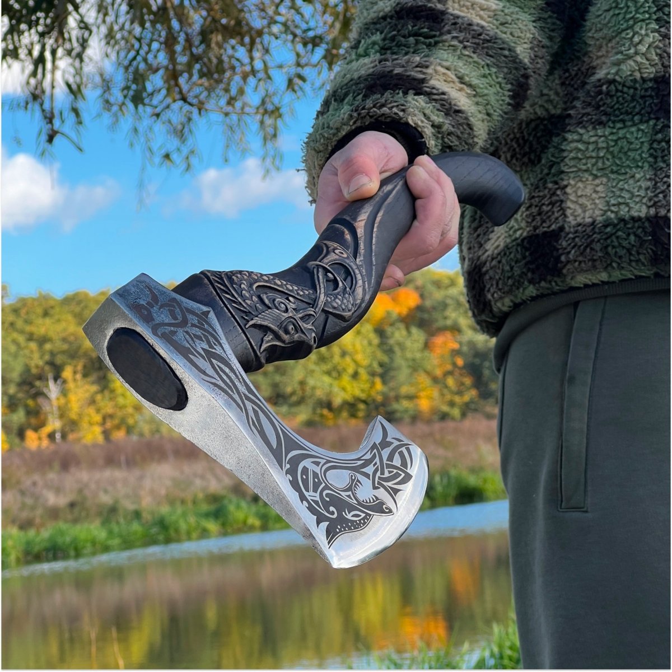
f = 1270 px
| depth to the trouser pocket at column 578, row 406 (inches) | 36 |
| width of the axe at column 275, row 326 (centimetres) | 19 |
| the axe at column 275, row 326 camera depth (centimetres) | 72 |
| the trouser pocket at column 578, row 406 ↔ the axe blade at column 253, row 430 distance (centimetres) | 32 |
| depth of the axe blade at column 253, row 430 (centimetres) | 67 |
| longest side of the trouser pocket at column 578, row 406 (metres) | 0.15 |
